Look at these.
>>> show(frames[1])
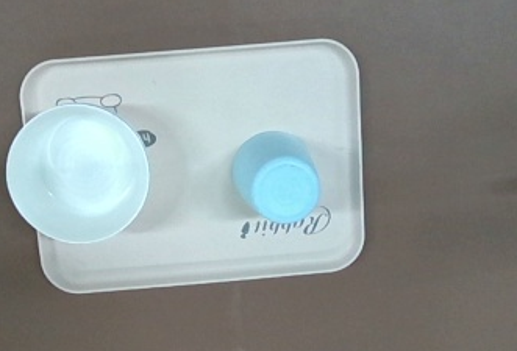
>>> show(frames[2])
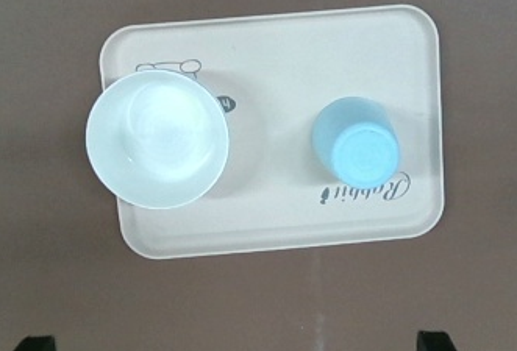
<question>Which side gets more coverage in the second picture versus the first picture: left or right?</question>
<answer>left</answer>
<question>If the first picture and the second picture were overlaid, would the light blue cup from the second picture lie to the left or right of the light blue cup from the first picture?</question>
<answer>right</answer>
